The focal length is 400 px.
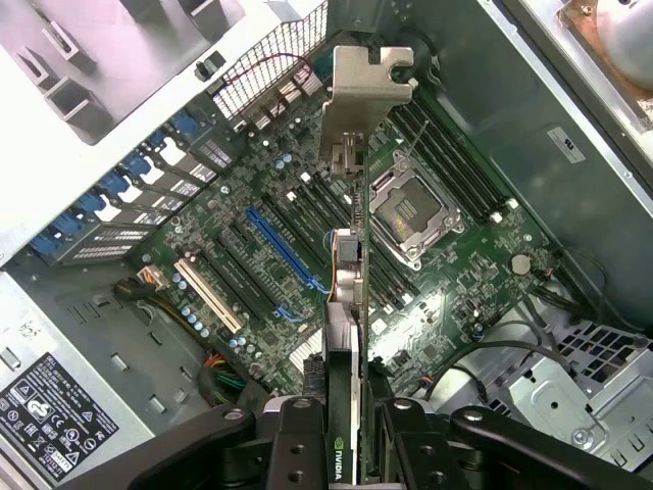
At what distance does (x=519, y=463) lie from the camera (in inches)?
3.43

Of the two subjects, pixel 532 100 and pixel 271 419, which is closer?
pixel 271 419

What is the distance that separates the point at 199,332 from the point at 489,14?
1.127 ft

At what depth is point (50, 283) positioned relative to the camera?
0.873 feet

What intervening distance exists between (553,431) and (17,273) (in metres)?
0.402

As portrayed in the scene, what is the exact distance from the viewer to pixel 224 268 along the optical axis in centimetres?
38.7

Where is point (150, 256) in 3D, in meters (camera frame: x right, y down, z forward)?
(-0.169, 0.007, 0.385)

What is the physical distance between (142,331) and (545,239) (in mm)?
381

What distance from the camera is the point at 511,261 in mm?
391

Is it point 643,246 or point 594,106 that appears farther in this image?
point 643,246

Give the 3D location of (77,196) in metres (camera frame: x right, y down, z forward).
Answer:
(-0.147, -0.031, 0.235)

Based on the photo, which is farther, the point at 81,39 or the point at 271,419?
the point at 81,39

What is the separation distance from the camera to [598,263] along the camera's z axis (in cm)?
35.8

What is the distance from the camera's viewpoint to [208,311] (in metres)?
0.387

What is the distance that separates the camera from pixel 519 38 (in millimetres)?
242

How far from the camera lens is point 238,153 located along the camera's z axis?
0.371 meters

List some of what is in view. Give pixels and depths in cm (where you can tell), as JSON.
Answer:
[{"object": "CPU socket", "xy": [417, 209], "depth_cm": 38.9}, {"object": "gpu", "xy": [349, 265]}, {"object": "motherboard", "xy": [256, 218], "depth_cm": 37.7}]

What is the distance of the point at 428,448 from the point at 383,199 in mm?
318
